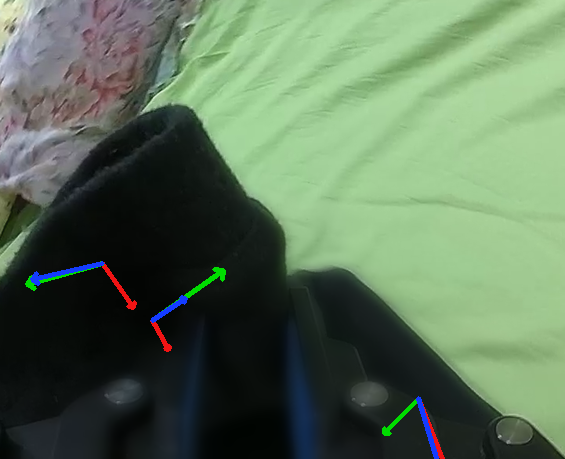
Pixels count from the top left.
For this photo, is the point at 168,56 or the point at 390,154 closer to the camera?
point at 390,154
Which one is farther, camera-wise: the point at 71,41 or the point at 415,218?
point at 71,41
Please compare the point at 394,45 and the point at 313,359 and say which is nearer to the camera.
point at 313,359
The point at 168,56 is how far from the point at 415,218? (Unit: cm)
42.3
